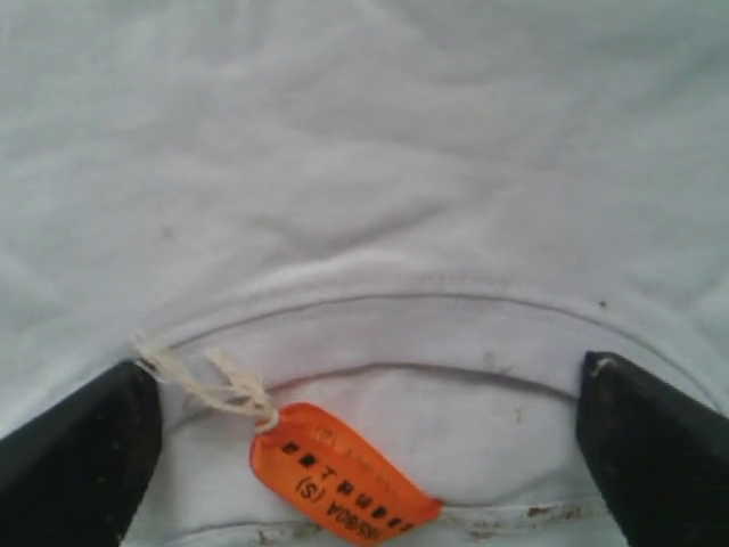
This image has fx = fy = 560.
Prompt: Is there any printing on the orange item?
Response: Yes, it has dark printed characters on it.

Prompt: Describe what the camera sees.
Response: A pale, whitish garment fills the view, with a curved seamed edge that looks like a neckline. A bright orange tag with dark printed characters is attached by a cream string, and there are some small dark stains on the fabric. Two dark gripper fingers reach in from the lower left and lower right.

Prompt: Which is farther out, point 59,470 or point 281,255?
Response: point 281,255

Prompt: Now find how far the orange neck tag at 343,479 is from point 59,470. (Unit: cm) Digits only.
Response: 5.4

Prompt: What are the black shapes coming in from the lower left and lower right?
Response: The gripper's fingers

